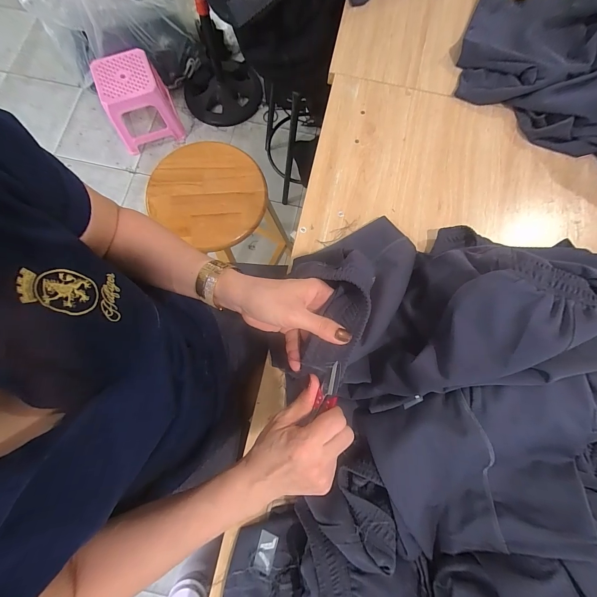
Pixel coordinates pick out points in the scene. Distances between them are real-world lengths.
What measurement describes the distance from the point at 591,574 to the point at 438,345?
9.85 inches

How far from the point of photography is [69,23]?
44.26 inches

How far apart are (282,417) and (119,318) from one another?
0.172 metres

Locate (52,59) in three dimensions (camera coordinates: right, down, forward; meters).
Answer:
(-1.147, -1.113, 1.390)

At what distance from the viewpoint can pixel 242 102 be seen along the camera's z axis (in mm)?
1443

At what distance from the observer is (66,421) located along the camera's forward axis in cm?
19.6

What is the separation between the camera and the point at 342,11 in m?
0.639

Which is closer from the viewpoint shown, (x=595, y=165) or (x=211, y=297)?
(x=211, y=297)

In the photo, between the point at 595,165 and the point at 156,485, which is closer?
the point at 156,485

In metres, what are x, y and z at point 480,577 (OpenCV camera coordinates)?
(0.196, 0.301, 0.321)

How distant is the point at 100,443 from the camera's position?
8.41 inches

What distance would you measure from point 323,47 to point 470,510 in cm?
89.3

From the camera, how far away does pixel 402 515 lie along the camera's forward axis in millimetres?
352

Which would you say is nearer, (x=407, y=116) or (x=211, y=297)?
(x=211, y=297)

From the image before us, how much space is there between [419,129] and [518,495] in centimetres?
60.5

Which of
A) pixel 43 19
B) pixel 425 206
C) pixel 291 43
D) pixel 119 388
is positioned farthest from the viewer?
pixel 43 19

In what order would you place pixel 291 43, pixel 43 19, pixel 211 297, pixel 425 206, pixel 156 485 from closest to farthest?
pixel 211 297
pixel 156 485
pixel 425 206
pixel 291 43
pixel 43 19

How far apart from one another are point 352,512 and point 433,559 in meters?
0.113

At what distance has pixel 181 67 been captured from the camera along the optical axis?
1.350 meters

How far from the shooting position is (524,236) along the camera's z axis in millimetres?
536

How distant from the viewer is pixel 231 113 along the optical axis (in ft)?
4.695

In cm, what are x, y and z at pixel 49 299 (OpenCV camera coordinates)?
(-16.2, 0.0, 19.4)

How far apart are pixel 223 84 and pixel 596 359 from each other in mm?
1709
